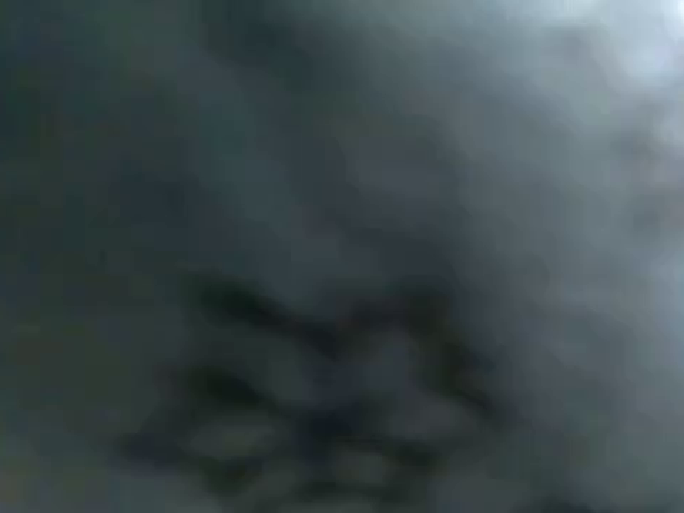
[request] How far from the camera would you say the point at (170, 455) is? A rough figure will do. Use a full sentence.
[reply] The distance between the lens and the point at (170, 455) is 0.03 m.
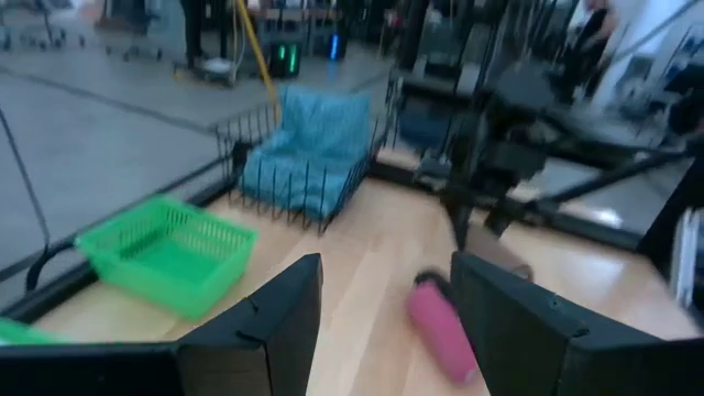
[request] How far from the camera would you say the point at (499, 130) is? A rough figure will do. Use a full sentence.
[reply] The distance between the lens and the point at (499, 130) is 0.44 m.
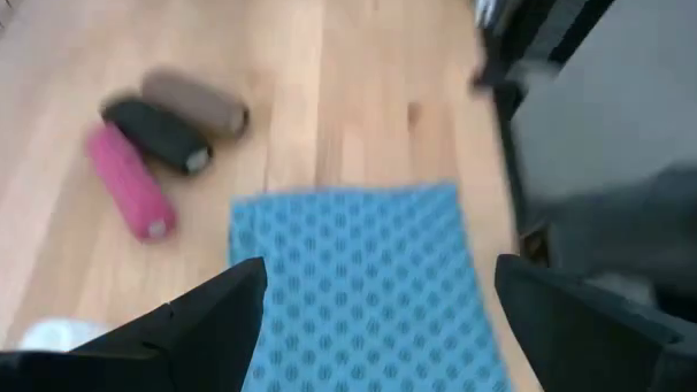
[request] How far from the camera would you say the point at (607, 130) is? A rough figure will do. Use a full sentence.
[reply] The distance between the lens and the point at (607, 130) is 0.32 m.
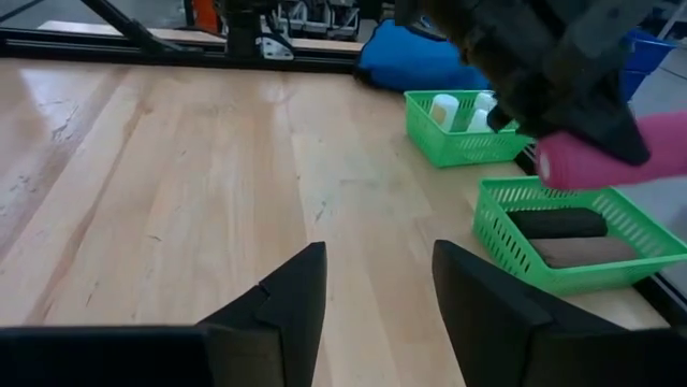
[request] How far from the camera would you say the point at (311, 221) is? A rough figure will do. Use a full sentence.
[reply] The distance between the lens and the point at (311, 221) is 0.34 m.
